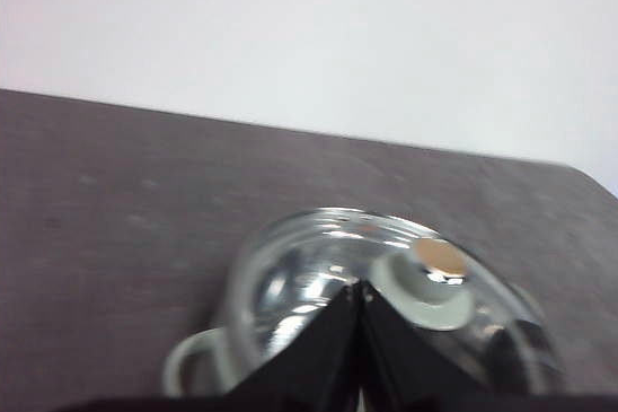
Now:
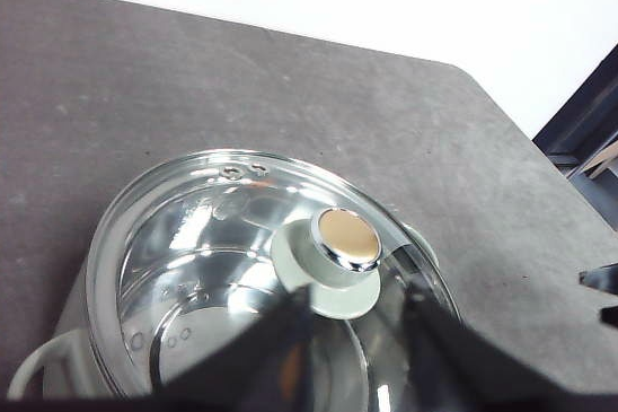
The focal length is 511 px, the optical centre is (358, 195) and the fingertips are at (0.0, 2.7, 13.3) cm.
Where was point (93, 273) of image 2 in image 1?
[233, 287]
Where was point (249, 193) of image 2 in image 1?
[357, 244]
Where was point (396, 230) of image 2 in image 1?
[492, 279]
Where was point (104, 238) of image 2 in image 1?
[242, 266]
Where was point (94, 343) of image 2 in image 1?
[231, 334]
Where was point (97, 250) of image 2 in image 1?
[235, 272]
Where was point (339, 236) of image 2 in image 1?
[430, 256]
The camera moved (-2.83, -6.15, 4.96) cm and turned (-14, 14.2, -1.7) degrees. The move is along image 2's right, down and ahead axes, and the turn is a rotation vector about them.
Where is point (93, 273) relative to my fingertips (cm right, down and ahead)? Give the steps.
In image 1: (233, 287)
Lens distortion: small
Without the rotation = (233, 287) rotated by (14, -14.2, 1.7) degrees = (88, 157)
Shift in y = 157 − 273 = -116 px
Pixels from centre = 157 − 195 = -38 px
Depth = (focal length × move down − pixels from centre × move ahead) ÷ shift = (511 × (-6.15) − (-38) × 4.96) ÷ (-116) = (-3142.65 − (-188.48)) ÷ (-116) = -2954.17 ÷ (-116) = 25.5 cm
Right of the camera = (x − centre x) × depth ÷ focal length = (93 − 358) × 25.5 ÷ 511 = -13.2 cm
Down from the camera = (y − centre y) × depth ÷ focal length = (273 − 195) × 25.5 ÷ 511 = 3.9 cm
From the fingertips = (right, down, depth) − fingertips = (-13.2, 3.9, 25.5) − (0.0, 2.7, 13.3) = (-13.2, 1.2, 12.2) cm
Would closing now pinch that exact spot? no
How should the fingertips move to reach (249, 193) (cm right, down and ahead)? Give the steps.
In image 1: (357, 244)
Lens distortion: small
Without the rotation = (357, 244) rotated by (14, -14.2, 1.7) degrees = (227, 115)
Shift in y = 115 − 193 = -78 px
Pixels from centre = 115 − 195 = -80 px
Depth = (focal length × move down − pixels from centre × move ahead) ÷ shift = (511 × (-6.15) − (-80) × 4.96) ÷ (-78) = (-3142.65 − (-396.8)) ÷ (-78) = -2745.85 ÷ (-78) = 35.2 cm
Right of the camera = (x − centre x) × depth ÷ focal length = (249 − 358) × 35.2 ÷ 511 = -7.5 cm
Down from the camera = (y − centre y) × depth ÷ focal length = (193 − 195) × 35.2 ÷ 511 = -0.1 cm
From the fingertips = (right, down, depth) − fingertips = (-7.5, -0.1, 35.2) − (0.0, 2.7, 13.3) = (-7.5, -2.8, 21.9) cm
Would closing now pinch that exact spot? no
